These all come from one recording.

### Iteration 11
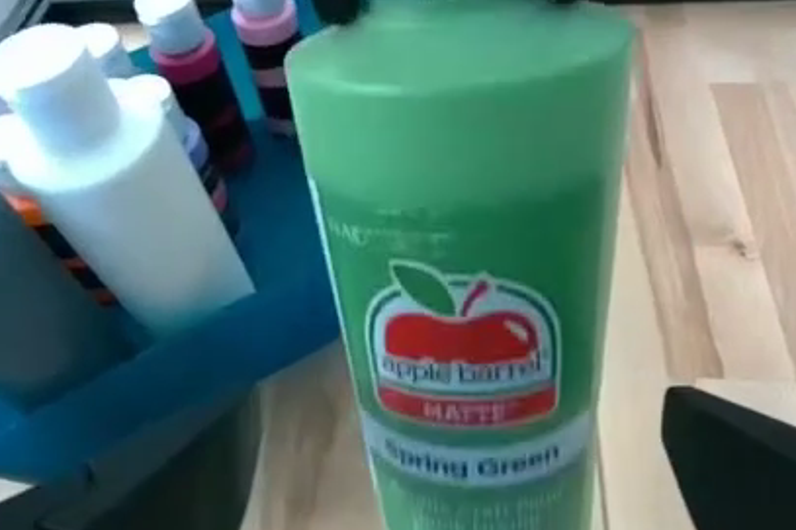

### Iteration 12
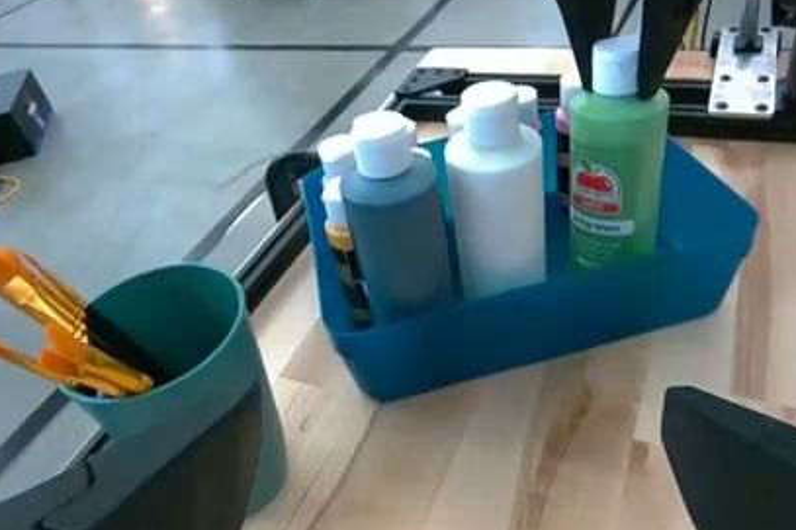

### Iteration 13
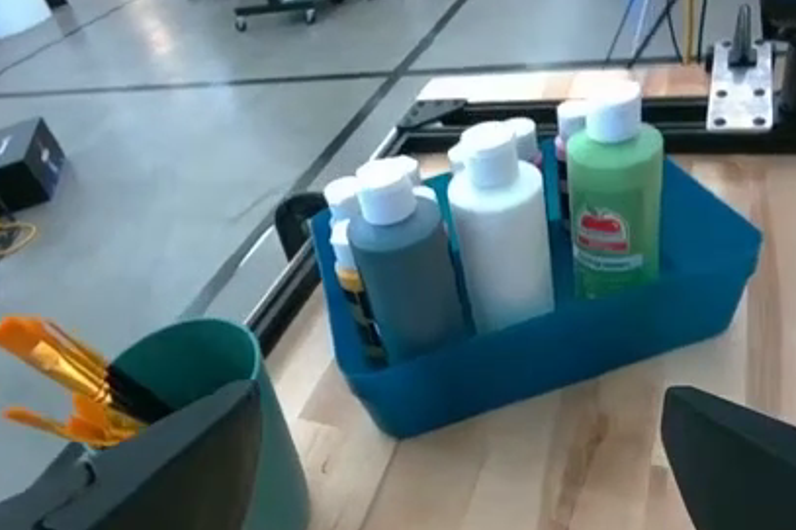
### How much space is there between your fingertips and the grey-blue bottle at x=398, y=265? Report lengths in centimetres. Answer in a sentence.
Measured from the fingertips, the grey-blue bottle at x=398, y=265 is 20.4 centimeters away.

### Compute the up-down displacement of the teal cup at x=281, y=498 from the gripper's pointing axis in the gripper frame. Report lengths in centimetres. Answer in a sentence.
In the eye-in-hand camera, the up/down gap between the gripper's aim and the teal cup at x=281, y=498 is 14.8 centimeters down.

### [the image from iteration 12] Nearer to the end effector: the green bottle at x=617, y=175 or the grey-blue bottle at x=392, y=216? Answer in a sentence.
Comparing the grey-blue bottle at x=392, y=216 with the green bottle at x=617, y=175, the fingertips are nearer to the grey-blue bottle.

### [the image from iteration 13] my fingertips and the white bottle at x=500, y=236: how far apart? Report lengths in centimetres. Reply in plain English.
Straight-line range from the fingertips to the white bottle at x=500, y=236: 22.1 centimeters.

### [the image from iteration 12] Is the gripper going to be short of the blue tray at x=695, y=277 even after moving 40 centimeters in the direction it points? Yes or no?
No.

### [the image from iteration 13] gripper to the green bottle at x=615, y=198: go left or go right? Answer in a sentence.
To reach the green bottle at x=615, y=198, the hand has to go right.

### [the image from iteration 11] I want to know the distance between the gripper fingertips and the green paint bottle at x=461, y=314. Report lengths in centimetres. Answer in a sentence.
The distance from the fingertips to the green paint bottle at x=461, y=314 is 2.7 centimeters.

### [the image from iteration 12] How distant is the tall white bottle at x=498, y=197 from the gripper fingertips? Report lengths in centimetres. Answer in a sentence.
The distance separating the tall white bottle at x=498, y=197 from the fingertips is 21.7 centimeters.

